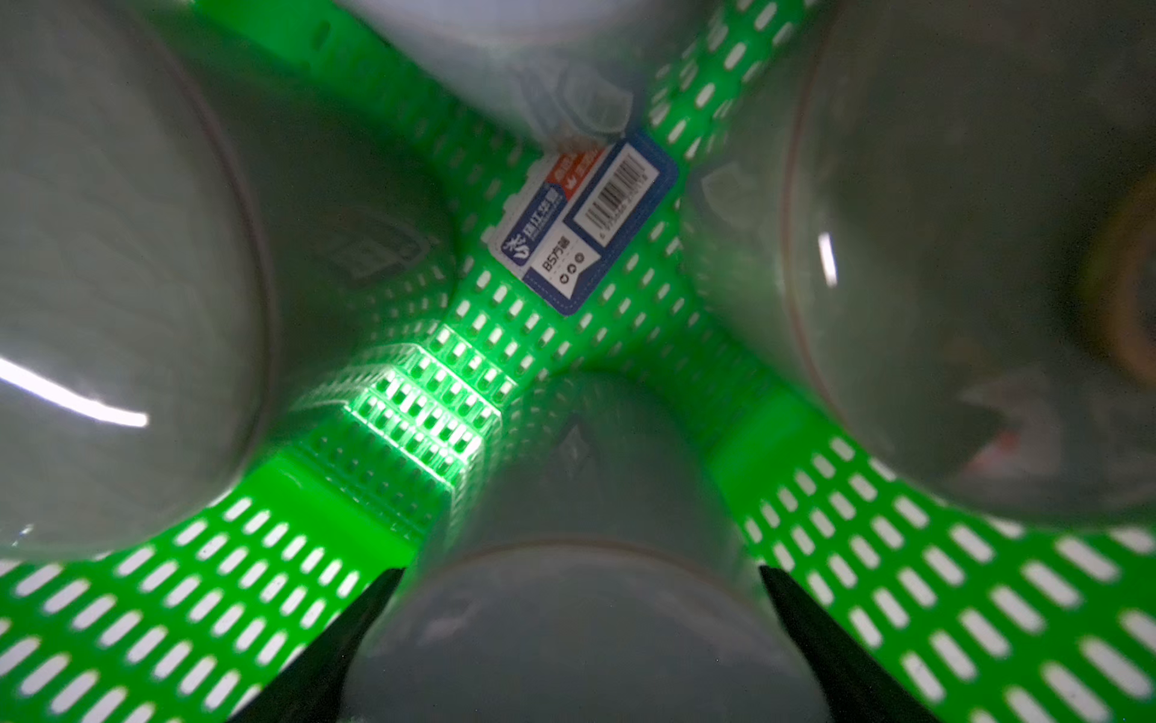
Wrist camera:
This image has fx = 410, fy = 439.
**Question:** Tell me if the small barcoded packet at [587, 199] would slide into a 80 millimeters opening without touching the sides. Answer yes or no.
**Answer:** Yes.

